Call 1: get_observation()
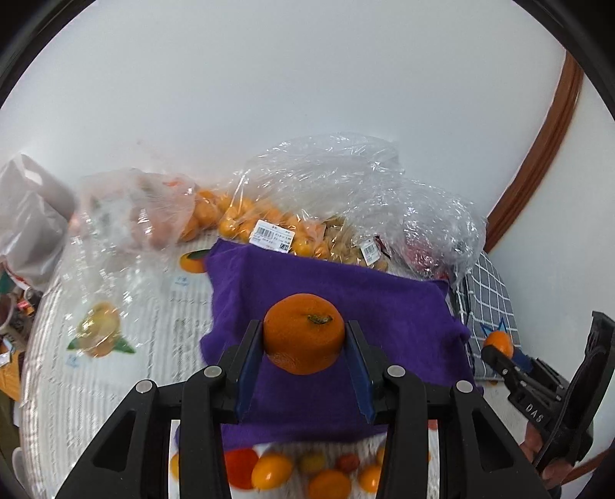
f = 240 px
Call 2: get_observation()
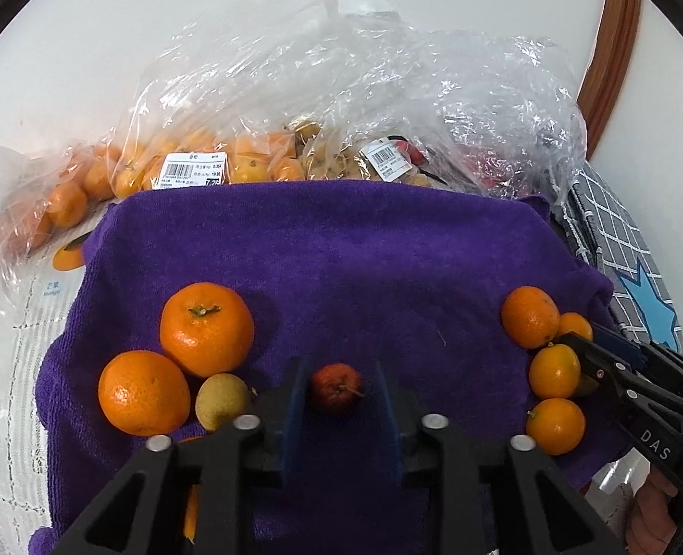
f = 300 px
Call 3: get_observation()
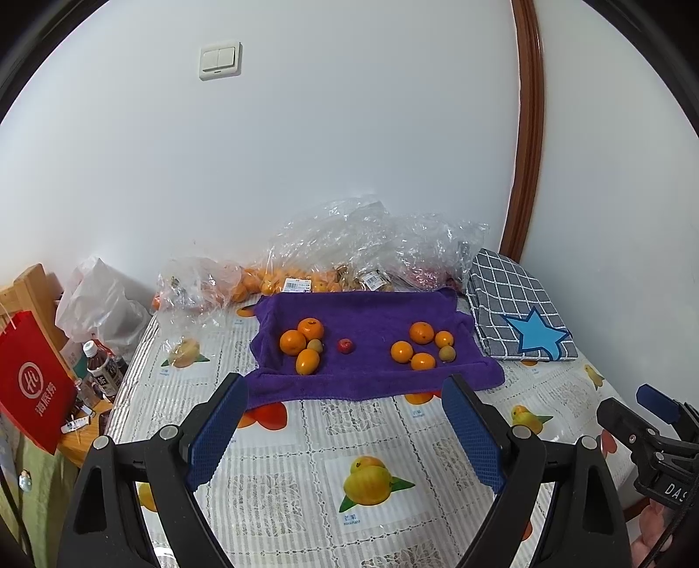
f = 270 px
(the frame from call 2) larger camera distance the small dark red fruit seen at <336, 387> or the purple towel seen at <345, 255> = purple towel
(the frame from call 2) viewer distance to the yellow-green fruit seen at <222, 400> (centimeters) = 10.0
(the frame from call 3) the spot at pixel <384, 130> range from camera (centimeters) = 51.7
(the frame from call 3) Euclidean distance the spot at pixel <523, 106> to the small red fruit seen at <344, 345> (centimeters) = 82.4
